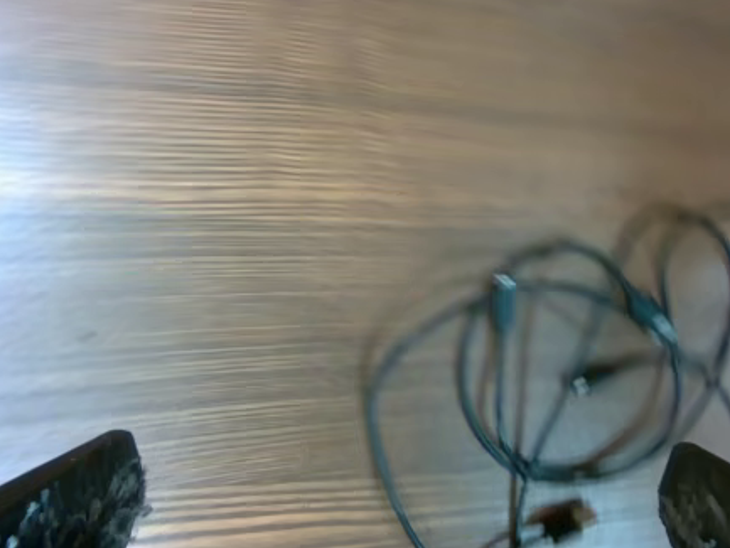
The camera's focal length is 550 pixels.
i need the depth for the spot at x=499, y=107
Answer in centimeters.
Approximately 26.4 centimeters.

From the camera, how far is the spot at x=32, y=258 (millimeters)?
Estimated at 226 millimeters.

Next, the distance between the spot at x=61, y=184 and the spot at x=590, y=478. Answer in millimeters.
approx 294 millimeters

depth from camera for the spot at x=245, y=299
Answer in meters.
The depth is 0.245 meters.

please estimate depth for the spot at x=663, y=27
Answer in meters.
Looks like 0.282 meters.

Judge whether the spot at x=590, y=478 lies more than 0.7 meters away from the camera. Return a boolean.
false

